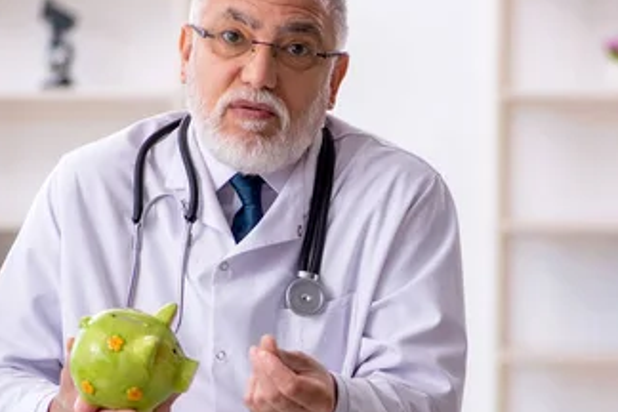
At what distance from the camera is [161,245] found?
2.23m

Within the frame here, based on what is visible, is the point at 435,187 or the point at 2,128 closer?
the point at 435,187

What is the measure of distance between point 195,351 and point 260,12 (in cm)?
51

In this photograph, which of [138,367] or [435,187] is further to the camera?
[435,187]

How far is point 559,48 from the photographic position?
16.9 feet

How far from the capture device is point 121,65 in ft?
17.0

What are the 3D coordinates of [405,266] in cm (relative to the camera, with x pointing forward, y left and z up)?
(221, -14, -9)

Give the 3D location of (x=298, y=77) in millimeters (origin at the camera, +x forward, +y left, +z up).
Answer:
(2283, 16, 192)

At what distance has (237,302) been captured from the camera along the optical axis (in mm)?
2157

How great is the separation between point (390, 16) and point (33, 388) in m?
3.31

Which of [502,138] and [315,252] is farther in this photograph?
[502,138]

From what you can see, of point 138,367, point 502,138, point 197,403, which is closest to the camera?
point 138,367

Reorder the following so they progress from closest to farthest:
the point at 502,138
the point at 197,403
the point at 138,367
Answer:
the point at 138,367 → the point at 197,403 → the point at 502,138

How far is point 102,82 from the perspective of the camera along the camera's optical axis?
5197 millimetres

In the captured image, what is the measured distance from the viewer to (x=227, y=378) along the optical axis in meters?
2.13

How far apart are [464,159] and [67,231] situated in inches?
120

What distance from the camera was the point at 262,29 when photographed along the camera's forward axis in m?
2.26

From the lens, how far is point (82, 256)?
2.22 m

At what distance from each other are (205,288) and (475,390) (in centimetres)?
308

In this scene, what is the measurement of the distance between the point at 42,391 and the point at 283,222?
43 cm

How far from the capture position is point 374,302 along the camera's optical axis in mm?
2176

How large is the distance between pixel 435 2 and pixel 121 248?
310cm

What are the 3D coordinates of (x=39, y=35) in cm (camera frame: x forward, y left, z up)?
(521, 91, 58)
